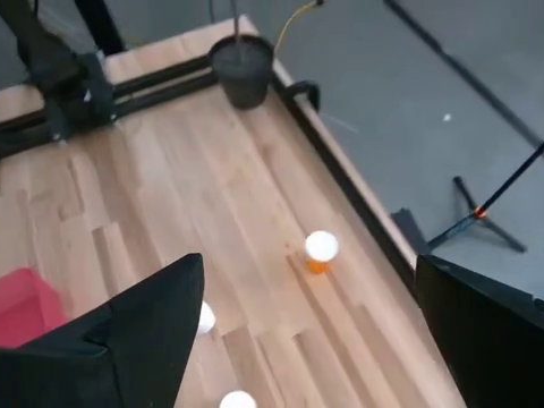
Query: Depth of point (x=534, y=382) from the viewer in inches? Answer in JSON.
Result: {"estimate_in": 2.5}
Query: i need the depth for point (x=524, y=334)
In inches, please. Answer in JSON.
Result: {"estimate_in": 2.6}
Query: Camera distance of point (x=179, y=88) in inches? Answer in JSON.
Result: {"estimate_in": 29.4}
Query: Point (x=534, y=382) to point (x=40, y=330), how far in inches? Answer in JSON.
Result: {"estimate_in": 24.5}
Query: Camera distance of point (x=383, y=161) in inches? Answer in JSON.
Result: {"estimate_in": 66.8}
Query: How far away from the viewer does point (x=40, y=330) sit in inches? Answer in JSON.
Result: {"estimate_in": 21.0}
